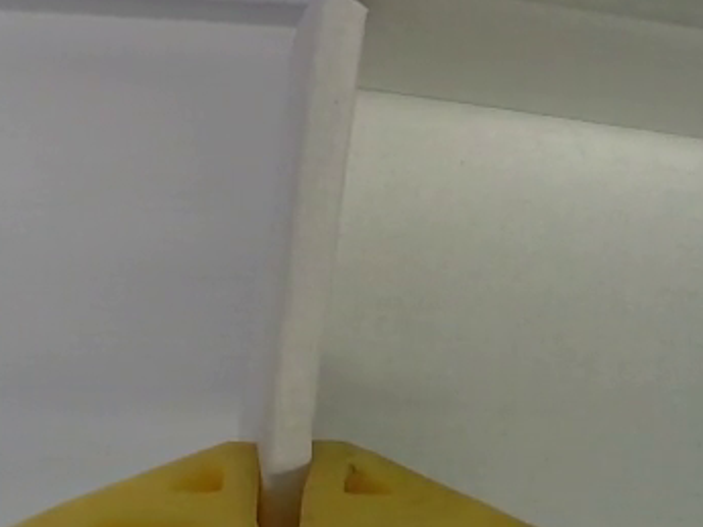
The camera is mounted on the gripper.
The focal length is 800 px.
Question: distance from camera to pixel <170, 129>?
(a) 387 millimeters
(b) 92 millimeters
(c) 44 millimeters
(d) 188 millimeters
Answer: (a)

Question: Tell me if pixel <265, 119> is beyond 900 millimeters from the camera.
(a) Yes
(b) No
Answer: (b)

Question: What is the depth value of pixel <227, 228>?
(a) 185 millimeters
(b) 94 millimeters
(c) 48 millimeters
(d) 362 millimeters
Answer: (d)

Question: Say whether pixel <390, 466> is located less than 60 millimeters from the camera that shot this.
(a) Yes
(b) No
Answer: (b)

